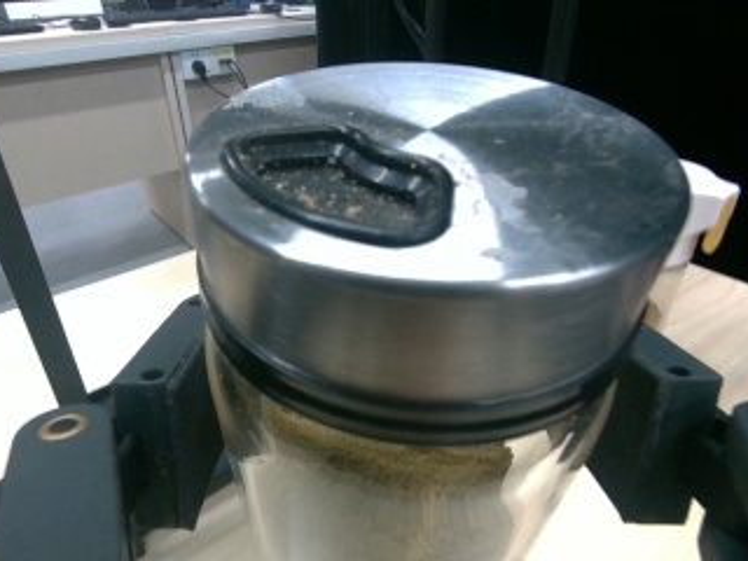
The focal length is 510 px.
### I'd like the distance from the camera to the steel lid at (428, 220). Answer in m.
0.053

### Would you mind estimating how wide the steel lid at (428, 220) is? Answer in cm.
5.1

